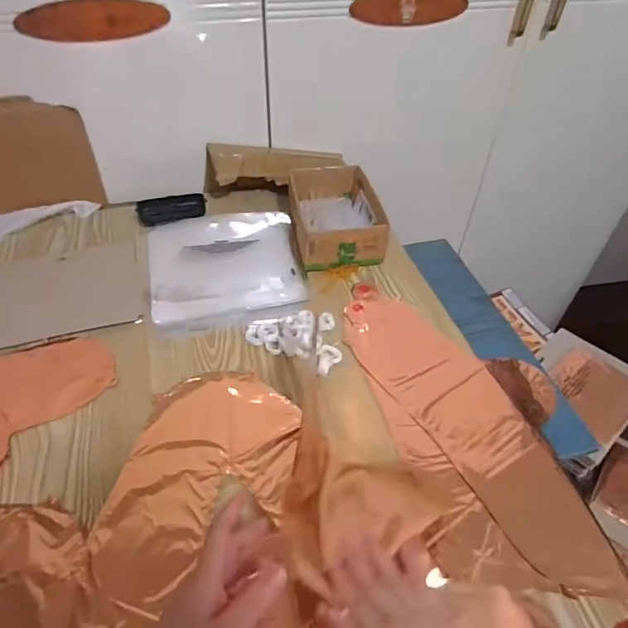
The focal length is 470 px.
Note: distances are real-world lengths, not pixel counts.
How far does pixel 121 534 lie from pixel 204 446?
0.360 feet

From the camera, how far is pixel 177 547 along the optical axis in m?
0.427

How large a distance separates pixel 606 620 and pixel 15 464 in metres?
0.572

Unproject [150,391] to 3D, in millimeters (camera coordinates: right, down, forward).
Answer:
(-192, 91, 548)

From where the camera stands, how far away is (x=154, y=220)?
761mm

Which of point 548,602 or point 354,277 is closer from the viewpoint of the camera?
point 548,602

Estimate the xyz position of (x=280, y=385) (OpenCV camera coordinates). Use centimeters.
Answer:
(-4.0, 8.5, 55.1)

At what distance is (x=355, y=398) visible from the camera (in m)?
0.543

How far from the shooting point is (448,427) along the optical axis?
523mm

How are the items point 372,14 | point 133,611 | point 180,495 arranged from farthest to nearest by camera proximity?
point 372,14 > point 180,495 > point 133,611

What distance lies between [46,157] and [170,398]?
0.518 m

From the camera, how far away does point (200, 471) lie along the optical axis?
481mm

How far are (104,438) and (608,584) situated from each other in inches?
20.08

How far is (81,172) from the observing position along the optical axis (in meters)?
0.838

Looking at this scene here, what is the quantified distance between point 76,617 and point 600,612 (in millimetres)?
445

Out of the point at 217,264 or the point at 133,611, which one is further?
the point at 217,264

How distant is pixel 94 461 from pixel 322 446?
0.788ft

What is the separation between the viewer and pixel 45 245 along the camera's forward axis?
725 millimetres

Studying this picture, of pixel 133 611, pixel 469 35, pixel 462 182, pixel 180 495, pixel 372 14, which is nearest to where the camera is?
pixel 133 611

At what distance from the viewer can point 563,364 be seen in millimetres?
776

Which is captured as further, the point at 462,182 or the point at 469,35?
the point at 462,182

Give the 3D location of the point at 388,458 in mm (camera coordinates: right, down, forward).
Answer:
(79, 153, 492)

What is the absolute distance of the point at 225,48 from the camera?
2.347ft
